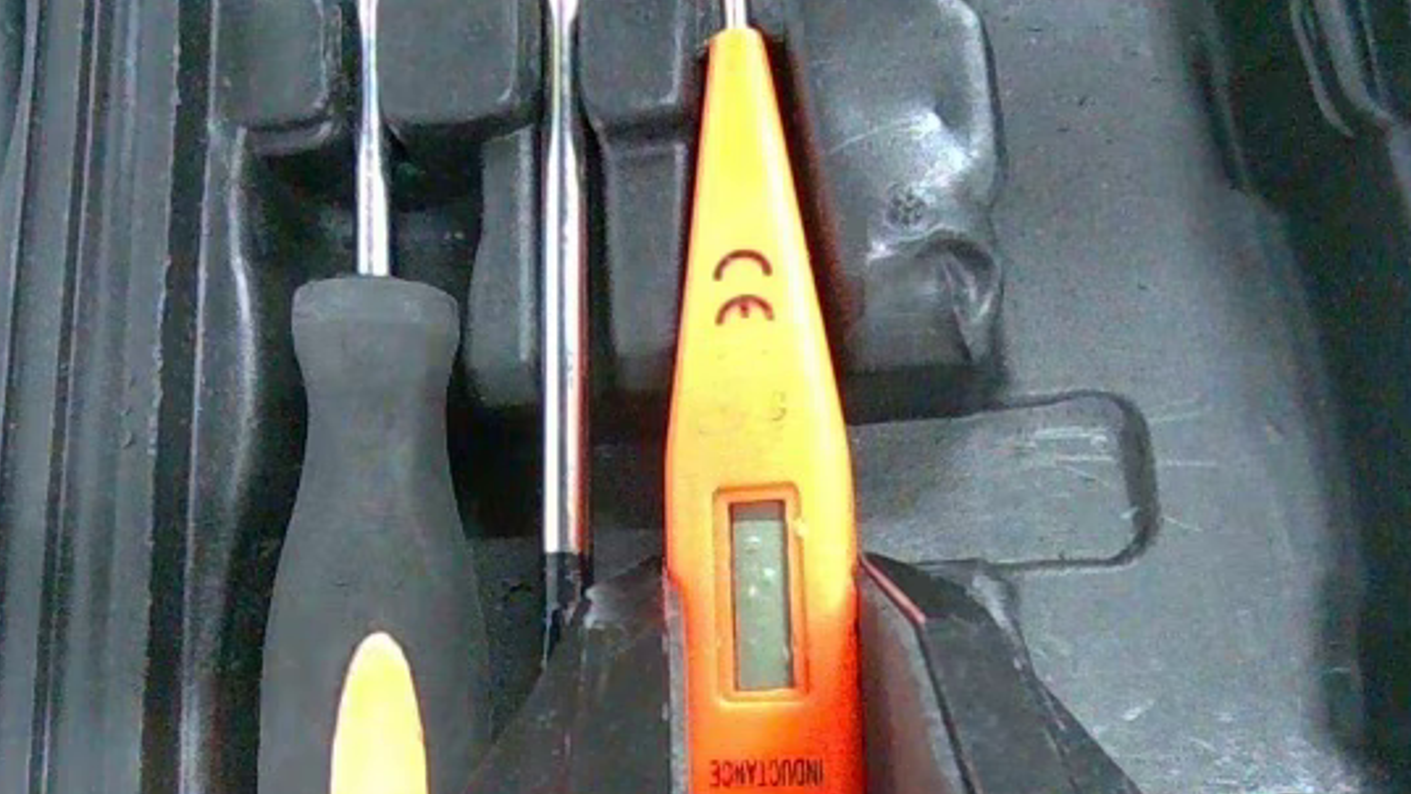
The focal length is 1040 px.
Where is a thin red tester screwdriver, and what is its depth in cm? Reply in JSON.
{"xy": [763, 427], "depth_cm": 9.0}
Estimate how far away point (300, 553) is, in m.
0.092
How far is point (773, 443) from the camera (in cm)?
9.0
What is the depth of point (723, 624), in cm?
8.8
